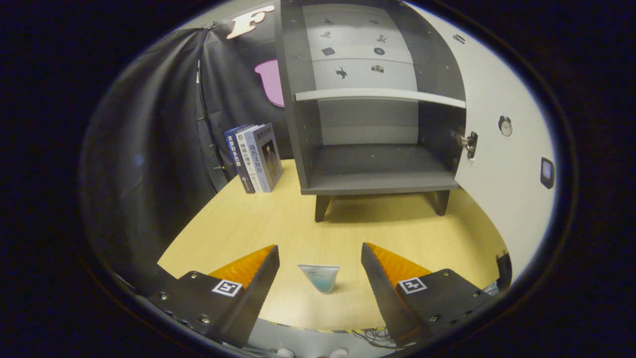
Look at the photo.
- Tell me the depth offset from the pale shelf seen at (380, 96) to the worktop seen at (249, 223).
- Approximately 18.1 cm.
- distance from camera to the spot at pixel (300, 183)?
- Approximately 30.7 cm.
- Determine whether the spot at pixel (374, 177) is located at a distance greater than 21 cm from the camera. True or false?
- True.
- distance camera the spot at pixel (309, 87)
- Approximately 34.5 cm.
